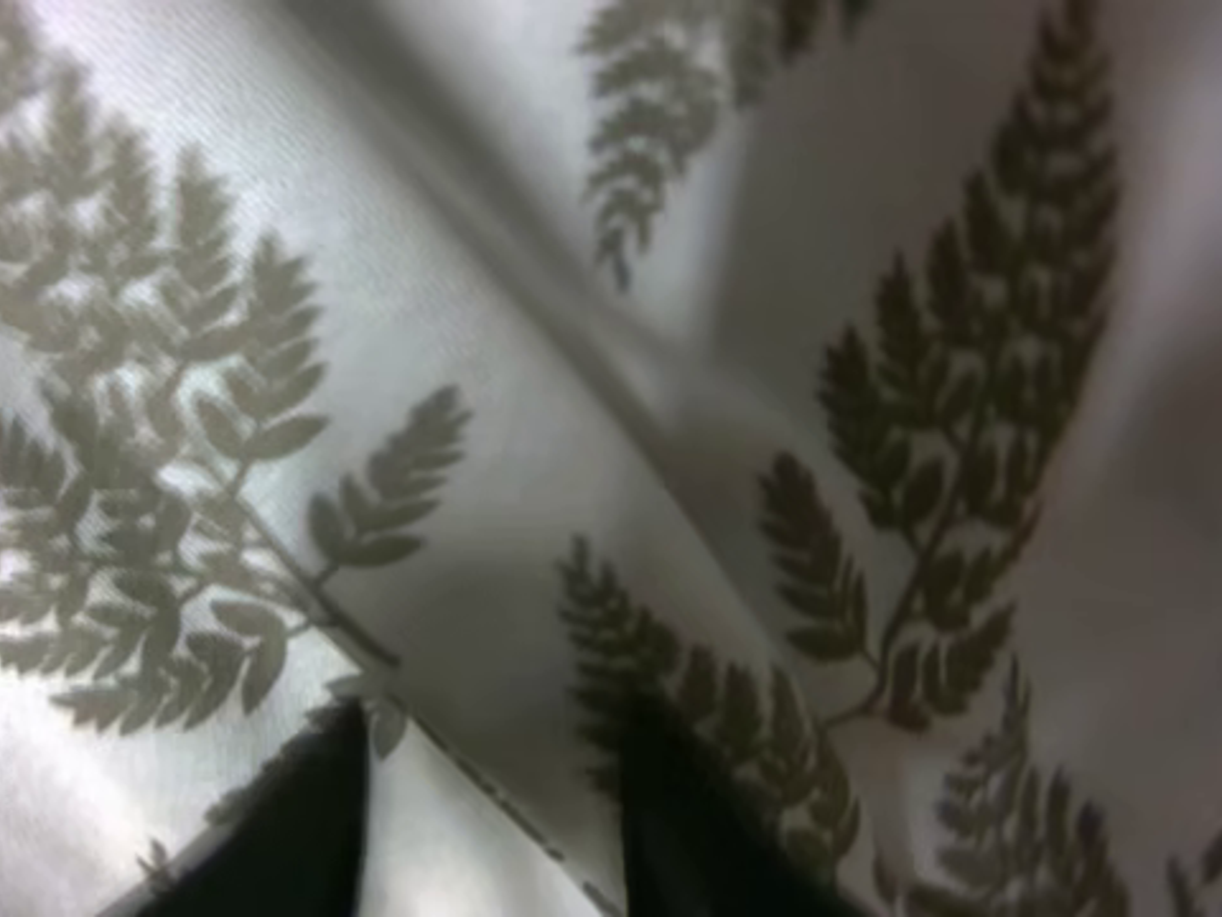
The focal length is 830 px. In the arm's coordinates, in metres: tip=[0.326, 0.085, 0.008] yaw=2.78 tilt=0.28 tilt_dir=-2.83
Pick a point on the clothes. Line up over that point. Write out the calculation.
Clothes: at (197, 510)
Spot straight below the gripper: (483, 733)
Error right in the picture ~ -0.030 m
Error up in the picture ~ 0.029 m
Picture right, in the arm's axes = (cos(yaw), sin(yaw)) = (cos(2.78), sin(2.78)) = (-0.935, 0.354)
Picture up, in the arm's axes = (-sin(yaw), cos(yaw)) = (-0.354, -0.935)
Move = error right * picture right + error up * picture up = -0.030 * (-0.935, 0.354) + 0.029 * (-0.354, -0.935) = (0.018, -0.038) m
Goal = tip + move = (0.326, 0.085) + (0.018, -0.038) = (0.344, 0.047) m
Distance to move = sqrt(0.018**2 + (-0.038)**2) = 0.042 m
Already lined up (within 0.02 m)? 0.042 >= 0.02, so no
